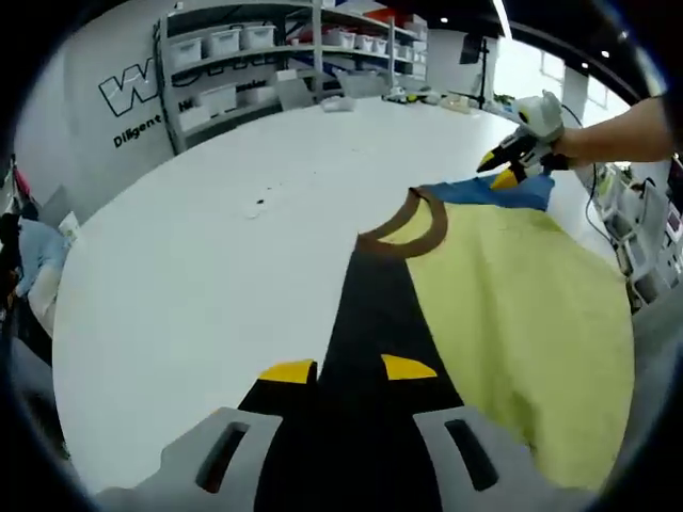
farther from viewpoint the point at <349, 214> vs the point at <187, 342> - the point at <349, 214>
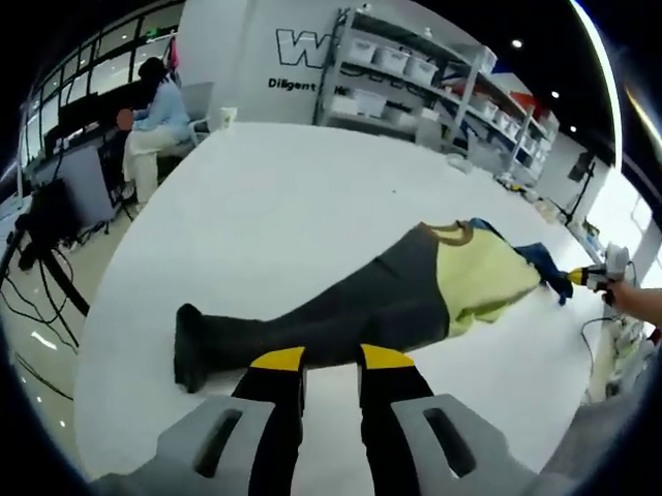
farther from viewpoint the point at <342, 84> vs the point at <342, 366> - the point at <342, 84>
